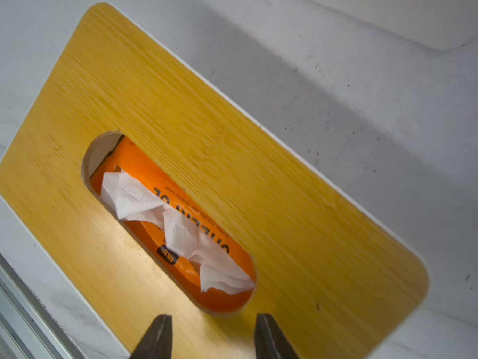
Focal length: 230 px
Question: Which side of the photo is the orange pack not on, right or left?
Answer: Right.

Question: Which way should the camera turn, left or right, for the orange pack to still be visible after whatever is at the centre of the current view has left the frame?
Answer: Left.

